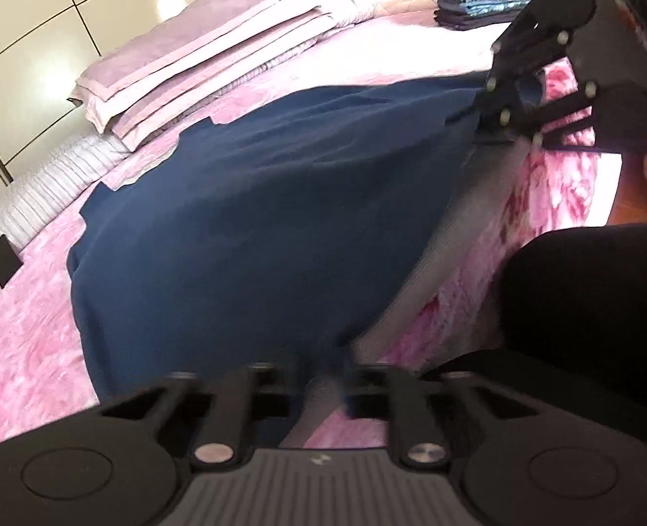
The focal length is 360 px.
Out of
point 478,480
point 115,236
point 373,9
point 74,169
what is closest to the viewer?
point 478,480

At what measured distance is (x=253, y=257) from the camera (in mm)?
242

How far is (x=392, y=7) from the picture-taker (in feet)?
3.609

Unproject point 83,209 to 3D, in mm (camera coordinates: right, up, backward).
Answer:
(-459, 104, -581)

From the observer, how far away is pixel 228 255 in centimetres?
25.5

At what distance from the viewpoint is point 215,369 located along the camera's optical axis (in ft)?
0.602

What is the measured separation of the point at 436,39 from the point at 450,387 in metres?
0.786

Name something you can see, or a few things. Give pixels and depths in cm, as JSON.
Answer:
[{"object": "pink floral bed cover", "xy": [26, 349], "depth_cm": 30.1}, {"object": "navy garment", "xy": [250, 222], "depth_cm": 27.6}]

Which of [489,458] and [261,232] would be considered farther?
[261,232]

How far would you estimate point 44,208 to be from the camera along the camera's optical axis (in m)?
0.659

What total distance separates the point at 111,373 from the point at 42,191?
2.424 feet

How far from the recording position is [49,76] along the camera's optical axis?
1.307m

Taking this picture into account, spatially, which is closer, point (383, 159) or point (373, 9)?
point (383, 159)

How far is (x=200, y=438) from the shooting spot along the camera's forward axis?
64 millimetres

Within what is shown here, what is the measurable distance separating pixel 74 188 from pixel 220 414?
884 millimetres

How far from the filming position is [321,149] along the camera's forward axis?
12.84 inches

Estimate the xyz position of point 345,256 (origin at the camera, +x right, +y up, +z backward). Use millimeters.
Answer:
(13, 4, -214)

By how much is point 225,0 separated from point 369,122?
2.936 feet
